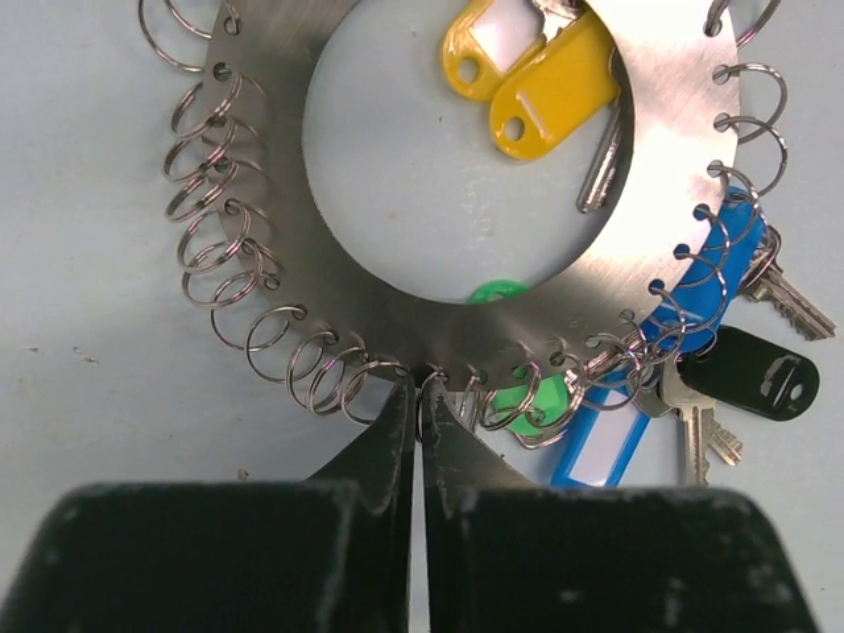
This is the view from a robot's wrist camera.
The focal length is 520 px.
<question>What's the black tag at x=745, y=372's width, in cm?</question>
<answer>2.1 centimetres</answer>
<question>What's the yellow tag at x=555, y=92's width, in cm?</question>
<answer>2.1 centimetres</answer>
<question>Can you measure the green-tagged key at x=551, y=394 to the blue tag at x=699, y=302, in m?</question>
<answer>0.049 metres</answer>
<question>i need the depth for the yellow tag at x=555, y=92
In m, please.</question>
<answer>0.132 metres</answer>
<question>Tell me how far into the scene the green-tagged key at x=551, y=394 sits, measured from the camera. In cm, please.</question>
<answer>15.4 centimetres</answer>
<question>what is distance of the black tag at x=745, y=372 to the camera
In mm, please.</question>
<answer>153 millimetres</answer>
